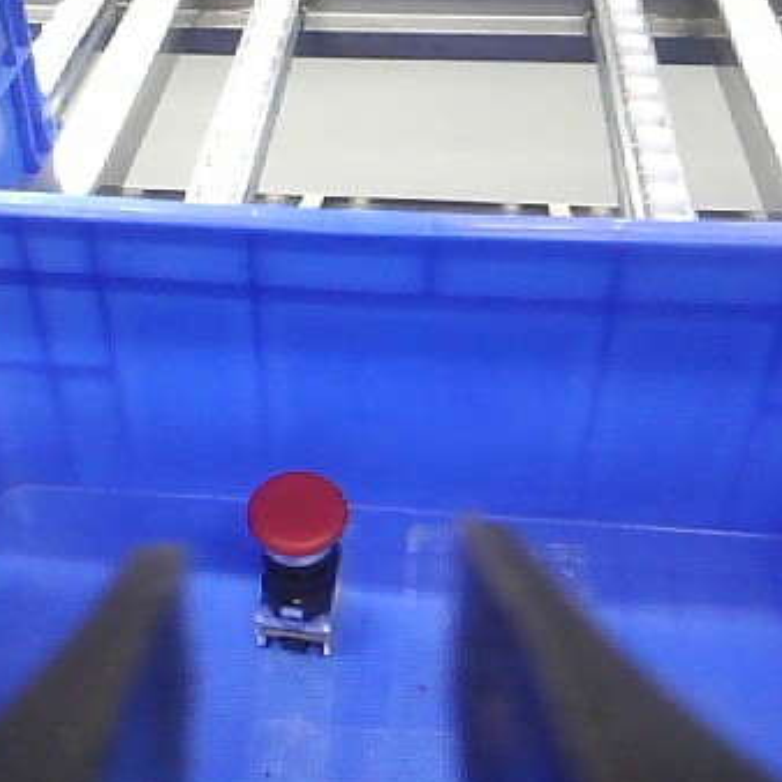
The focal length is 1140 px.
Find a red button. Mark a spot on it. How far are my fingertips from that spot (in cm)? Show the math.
Where the fingertips would meet: pixel (327, 619), depth ≈ 11.7 cm
Red button: pixel (297, 507), depth ≈ 43.3 cm
Forward = object depth − fingertip depth = 43.3 − 11.7 = 31.6 cm
Right of the fingertips ≈ -0.3 cm
Down from the fingertips ≈ 4.5 cm
Total distance = √(forward² + right² + down²) = √(31.6² + (-0.3)² + 4.5²) = 31.9 cm
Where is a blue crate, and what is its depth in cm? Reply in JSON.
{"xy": [764, 436], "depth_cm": 46.9}
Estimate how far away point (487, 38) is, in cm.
105.0
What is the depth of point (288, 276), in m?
0.45
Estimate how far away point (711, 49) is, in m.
0.99
